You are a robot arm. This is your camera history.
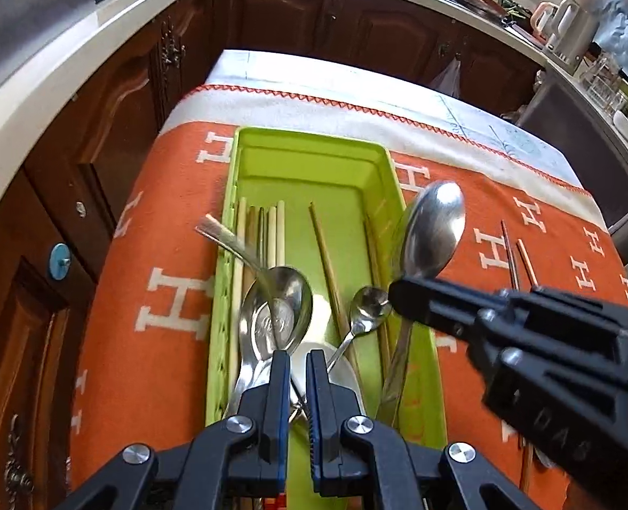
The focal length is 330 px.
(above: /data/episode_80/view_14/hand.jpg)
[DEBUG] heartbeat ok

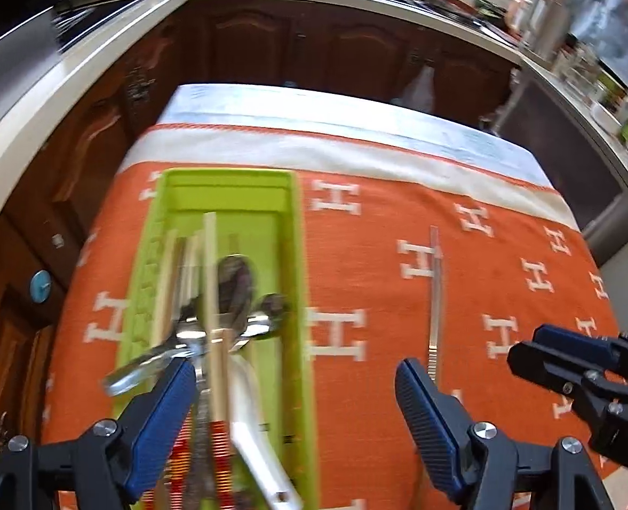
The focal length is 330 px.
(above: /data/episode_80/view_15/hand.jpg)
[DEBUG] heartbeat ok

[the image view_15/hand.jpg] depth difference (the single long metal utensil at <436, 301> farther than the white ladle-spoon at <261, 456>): 0.118 m
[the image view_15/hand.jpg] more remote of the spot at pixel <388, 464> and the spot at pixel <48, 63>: the spot at pixel <48, 63>
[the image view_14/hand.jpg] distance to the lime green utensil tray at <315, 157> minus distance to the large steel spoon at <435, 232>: 0.112 m
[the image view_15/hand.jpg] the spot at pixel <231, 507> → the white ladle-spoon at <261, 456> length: 0.040 m
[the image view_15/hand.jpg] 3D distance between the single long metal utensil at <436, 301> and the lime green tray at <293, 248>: 0.143 m
